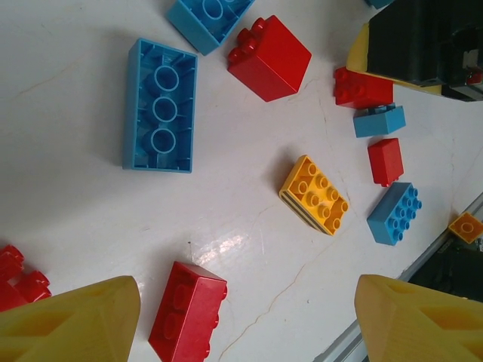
Prompt: In a mirrored copy of this image, which would be further left, the red cube at x=385, y=152 or the red lego at x=269, y=60?
(a) the red cube
(b) the red lego
Response: (a) the red cube

Prompt: If the image were spun a whole turn in its own plane, would the red lego at x=269, y=60 lie to the left or right of the long blue brick at x=161, y=71?
(a) left
(b) right
Response: (b) right

Prompt: Suppose the red cube at x=385, y=152 gets packed so it sits right over the long blue brick at x=161, y=71. In the photo, does the red cube at x=385, y=152 move right or left?
(a) left
(b) right
Response: (a) left

